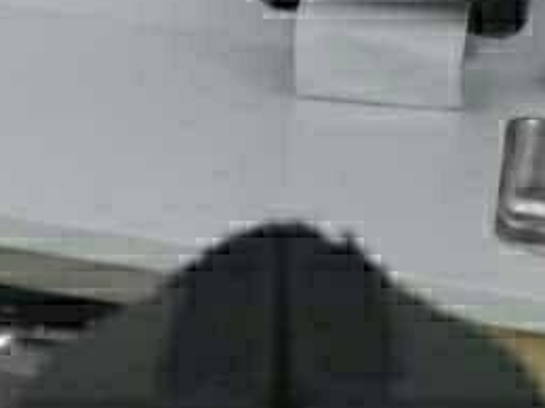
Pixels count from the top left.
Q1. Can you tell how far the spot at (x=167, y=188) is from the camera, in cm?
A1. roughly 126 cm

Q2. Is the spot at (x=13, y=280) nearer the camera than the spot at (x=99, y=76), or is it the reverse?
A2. the spot at (x=13, y=280)

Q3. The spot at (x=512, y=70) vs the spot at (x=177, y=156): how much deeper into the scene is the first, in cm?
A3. roughly 27 cm

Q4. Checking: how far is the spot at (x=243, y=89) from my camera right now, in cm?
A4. roughly 150 cm

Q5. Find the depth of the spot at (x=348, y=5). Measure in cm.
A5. roughly 145 cm

